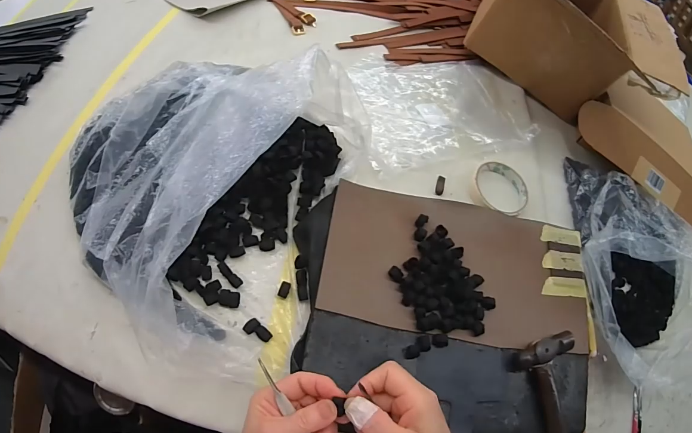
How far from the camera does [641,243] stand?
376 millimetres

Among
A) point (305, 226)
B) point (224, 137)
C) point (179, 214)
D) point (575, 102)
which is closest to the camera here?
point (179, 214)

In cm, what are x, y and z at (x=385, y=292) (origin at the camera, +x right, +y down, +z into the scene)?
(4.1, 7.8, 36.9)

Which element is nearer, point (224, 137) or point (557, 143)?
point (224, 137)

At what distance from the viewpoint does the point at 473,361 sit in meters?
0.350

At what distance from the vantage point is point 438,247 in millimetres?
393

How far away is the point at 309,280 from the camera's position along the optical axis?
1.212 ft

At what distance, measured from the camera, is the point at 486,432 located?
0.316m

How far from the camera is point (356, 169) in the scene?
428 mm

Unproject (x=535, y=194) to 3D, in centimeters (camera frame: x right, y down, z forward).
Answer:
(27.8, -3.0, 48.8)

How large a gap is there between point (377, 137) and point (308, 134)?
9.0 centimetres

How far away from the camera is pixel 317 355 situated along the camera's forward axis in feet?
1.091

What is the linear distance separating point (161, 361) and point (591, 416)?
51.0 cm

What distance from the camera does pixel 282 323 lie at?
0.355m

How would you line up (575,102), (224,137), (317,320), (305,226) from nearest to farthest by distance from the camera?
(224,137)
(317,320)
(305,226)
(575,102)

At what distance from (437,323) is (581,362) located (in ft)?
0.706

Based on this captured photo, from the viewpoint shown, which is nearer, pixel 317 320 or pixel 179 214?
pixel 179 214

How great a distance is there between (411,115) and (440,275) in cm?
25.1

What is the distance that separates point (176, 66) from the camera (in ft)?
1.252

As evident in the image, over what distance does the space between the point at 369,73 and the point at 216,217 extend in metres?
0.325

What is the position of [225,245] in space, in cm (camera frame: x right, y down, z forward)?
(-12.8, 3.1, 37.8)

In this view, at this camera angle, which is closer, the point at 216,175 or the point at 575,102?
the point at 216,175

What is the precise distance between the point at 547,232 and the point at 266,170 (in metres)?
0.364
